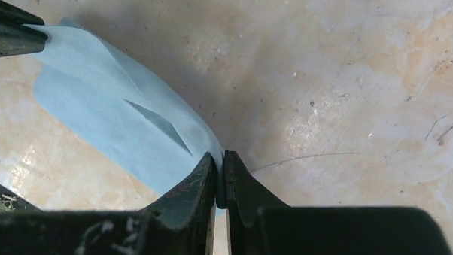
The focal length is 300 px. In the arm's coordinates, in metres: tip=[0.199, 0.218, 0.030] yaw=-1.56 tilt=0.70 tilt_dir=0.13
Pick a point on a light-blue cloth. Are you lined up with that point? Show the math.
Light-blue cloth: pixel (117, 105)
Spot straight below the gripper: (222, 156)
Offset right in the picture ≈ -0.063 m
Offset up in the picture ≈ 0.021 m
Picture right, in the arm's axes = (cos(yaw), sin(yaw)) = (cos(-1.56), sin(-1.56)) = (0.011, -1.000)
Picture up, in the arm's axes = (-sin(yaw), cos(yaw)) = (1.000, 0.011)
Move = offset right × picture right + offset up × picture up = -0.063 × (0.011, -1.000) + 0.021 × (1.000, 0.011) = (0.020, 0.063) m
Goal = tip + move = (0.199, 0.218) + (0.020, 0.063) = (0.219, 0.281) m
Distance to move = √(0.020² + 0.063²) = 0.066 m
Lined up (within 0.02 m)? 0.066 ≥ 0.02, so no
